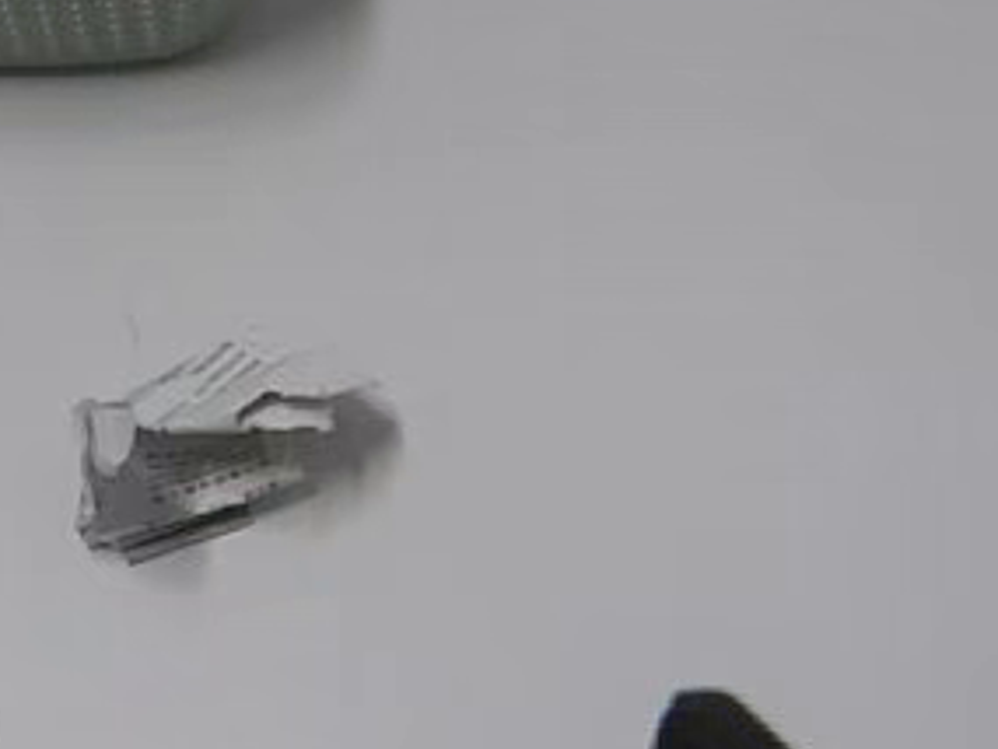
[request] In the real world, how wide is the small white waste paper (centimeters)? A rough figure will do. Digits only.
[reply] 4
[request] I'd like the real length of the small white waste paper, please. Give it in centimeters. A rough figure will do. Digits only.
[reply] 7
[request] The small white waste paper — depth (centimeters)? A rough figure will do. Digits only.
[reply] 41
